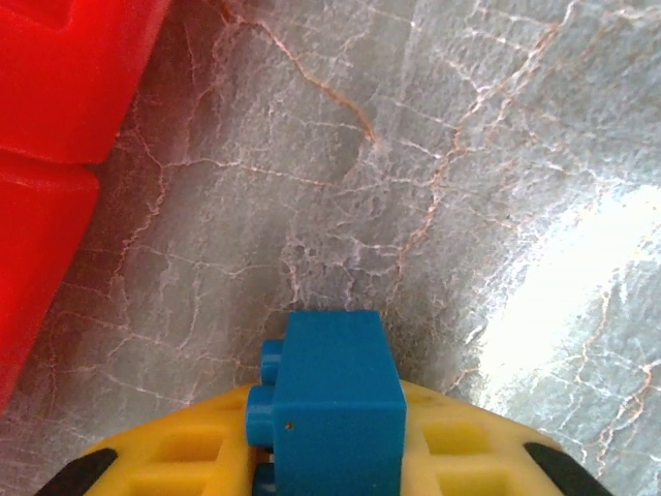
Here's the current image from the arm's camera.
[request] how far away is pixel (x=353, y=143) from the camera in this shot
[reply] 7.9 cm
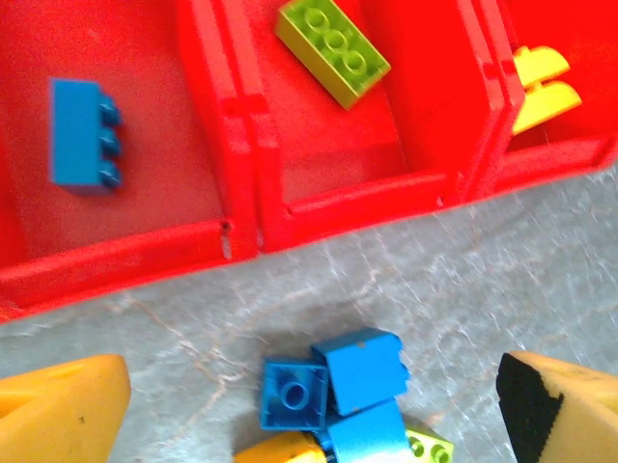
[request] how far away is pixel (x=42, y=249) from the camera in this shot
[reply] 18.8 cm
